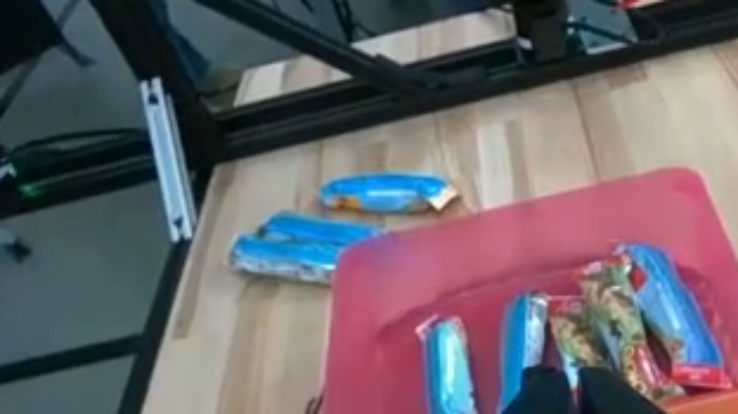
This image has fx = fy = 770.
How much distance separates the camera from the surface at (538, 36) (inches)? Around 29.1 in.
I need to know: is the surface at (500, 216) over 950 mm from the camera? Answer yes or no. No
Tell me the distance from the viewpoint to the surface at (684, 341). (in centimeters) Somewhere near 43.3 cm.
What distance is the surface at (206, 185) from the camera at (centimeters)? Roughly 81.5 cm from the viewpoint.
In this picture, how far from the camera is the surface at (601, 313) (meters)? Somewhere near 0.470 m.
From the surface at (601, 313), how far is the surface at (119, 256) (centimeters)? Roughly 202.8 cm.
